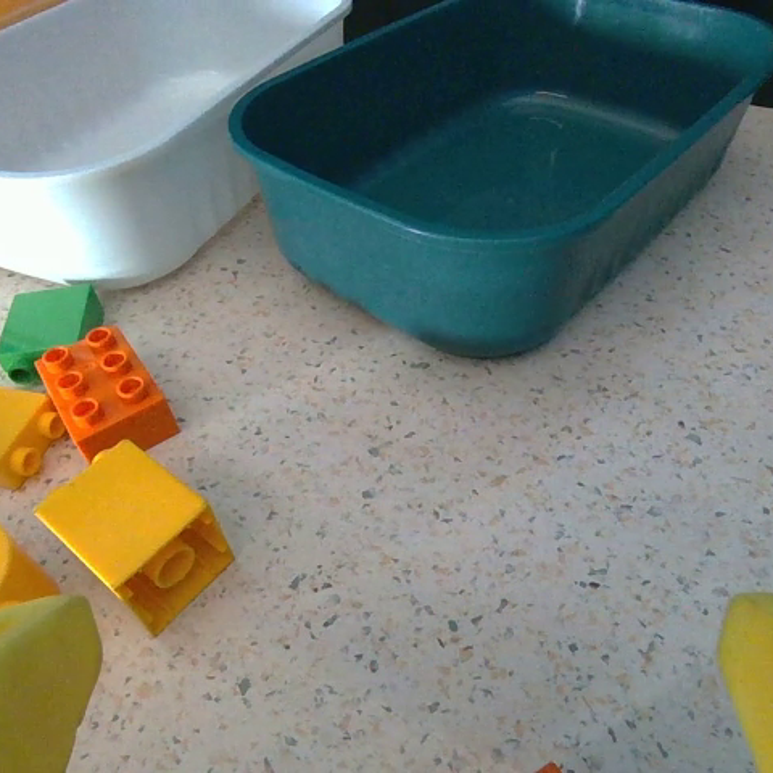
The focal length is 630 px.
(1) I want the one farther from the camera, the white tray at (60, 148) or the yellow brick at (145, 532).
Solution: The white tray.
(2) Actual length of the yellow brick at (145, 532), please.
Solution: ~0.048 m.
(3) the depth at the orange lego at (102, 390)?
Solution: ~0.218 m.
(4) Checking: how far is the dark teal tray at (467, 168) from my camera right now?
Solution: ~0.337 m.
